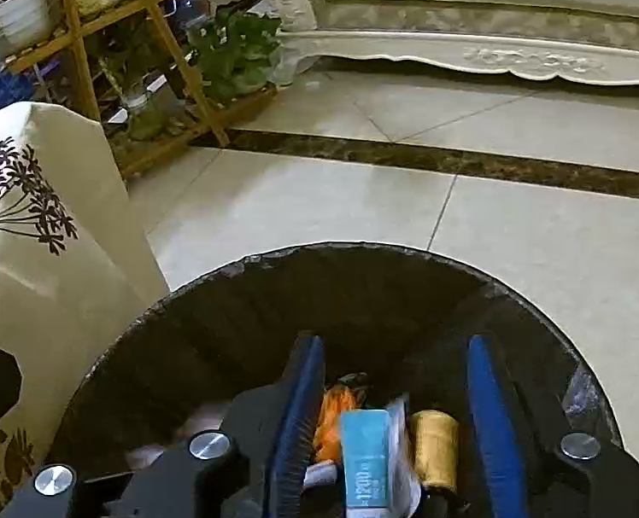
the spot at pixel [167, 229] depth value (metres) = 1.26
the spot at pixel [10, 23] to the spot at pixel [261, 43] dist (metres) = 0.69
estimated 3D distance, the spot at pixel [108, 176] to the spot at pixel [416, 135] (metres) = 1.00
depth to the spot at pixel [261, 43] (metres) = 1.37
